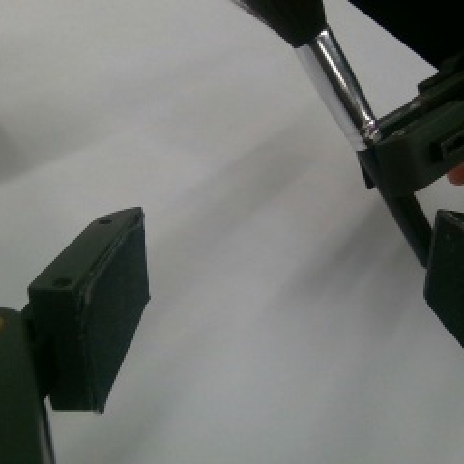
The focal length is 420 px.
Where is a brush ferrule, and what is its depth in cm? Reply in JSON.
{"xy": [321, 53], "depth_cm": 13.8}
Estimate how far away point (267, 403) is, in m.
0.178
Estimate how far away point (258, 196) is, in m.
0.244
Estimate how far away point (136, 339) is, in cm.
17.0
